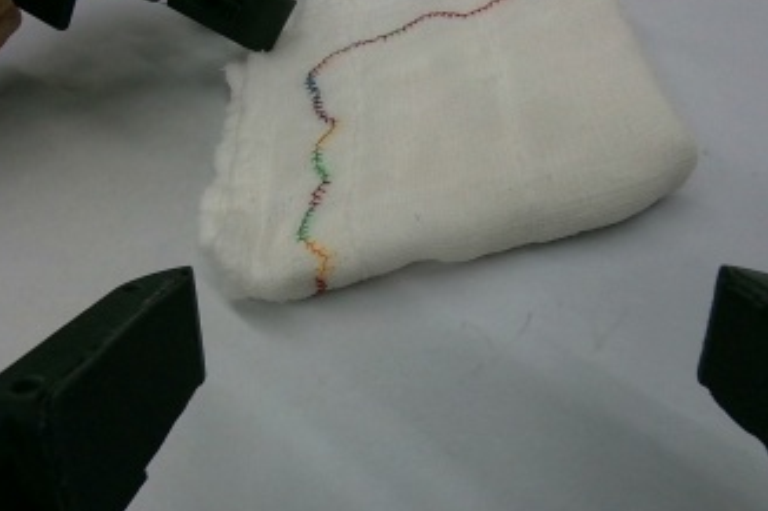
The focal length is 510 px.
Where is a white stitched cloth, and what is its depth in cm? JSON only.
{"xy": [455, 130], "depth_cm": 15.6}
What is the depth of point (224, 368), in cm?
14.2
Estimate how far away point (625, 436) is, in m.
0.118
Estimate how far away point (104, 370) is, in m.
0.065
